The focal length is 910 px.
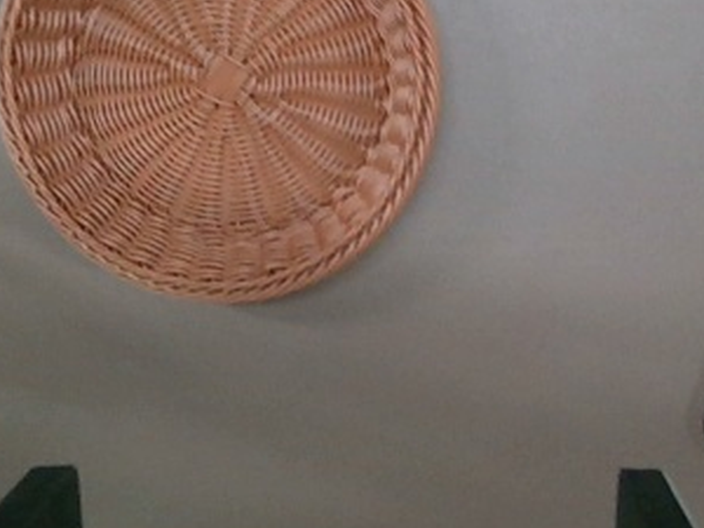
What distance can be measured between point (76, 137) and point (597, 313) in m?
0.39

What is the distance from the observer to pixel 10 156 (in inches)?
24.36

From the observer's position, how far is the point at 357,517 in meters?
0.71

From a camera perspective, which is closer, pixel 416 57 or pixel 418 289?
pixel 416 57

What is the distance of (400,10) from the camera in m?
0.58

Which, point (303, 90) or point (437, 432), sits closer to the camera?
point (303, 90)

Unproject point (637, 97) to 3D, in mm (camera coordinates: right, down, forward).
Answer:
(202, -118, 623)

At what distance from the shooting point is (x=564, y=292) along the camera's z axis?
26.00 inches

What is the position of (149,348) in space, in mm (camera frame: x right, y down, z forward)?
(-150, 61, 698)

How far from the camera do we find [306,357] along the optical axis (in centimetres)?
68.8

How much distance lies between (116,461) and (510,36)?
17.06 inches

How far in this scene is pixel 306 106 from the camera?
632 mm

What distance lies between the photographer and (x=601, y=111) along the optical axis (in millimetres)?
628

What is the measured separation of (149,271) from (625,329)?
342 millimetres

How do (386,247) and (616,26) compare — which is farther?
(386,247)

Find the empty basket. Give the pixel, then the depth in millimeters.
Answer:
(219, 73), 634 millimeters

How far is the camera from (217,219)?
654mm

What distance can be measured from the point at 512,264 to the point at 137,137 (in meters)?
0.28
